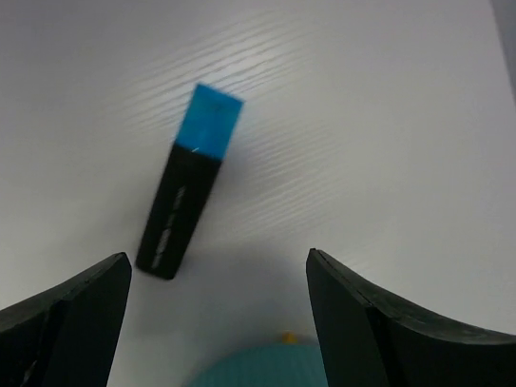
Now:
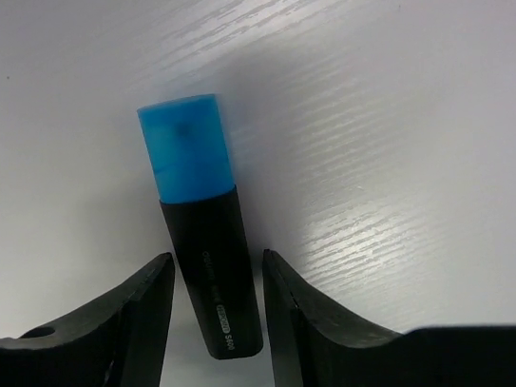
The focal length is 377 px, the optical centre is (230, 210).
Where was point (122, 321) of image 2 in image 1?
on the gripper
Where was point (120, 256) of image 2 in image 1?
[120, 203]
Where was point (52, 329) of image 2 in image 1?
on the gripper
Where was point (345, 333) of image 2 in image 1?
on the gripper
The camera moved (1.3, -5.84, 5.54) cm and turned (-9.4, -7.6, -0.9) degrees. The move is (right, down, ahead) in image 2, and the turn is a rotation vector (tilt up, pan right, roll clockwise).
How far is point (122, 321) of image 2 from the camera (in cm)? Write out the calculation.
Match in image 1: it moves with the camera, so can't triangulate
Depth ≈ 8.4 cm
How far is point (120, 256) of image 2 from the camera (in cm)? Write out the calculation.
Match in image 1: (120, 203)
Lens distortion: small
Without the rotation = (120, 203) rotated by (9.4, 7.6, 0.9) degrees = (172, 140)
Parallax in y = 140 - 256 = -116 px
Pixels from centre = 140 - 210 = -70 px
Depth = (focal length × move down - pixels from centre × move ahead) / parallax = (377 × (-5.84) - (-70) × 5.54) / (-116) = (-2201.68 - (-387.8)) / (-116) = -1813.88 / (-116) = 15.6 cm
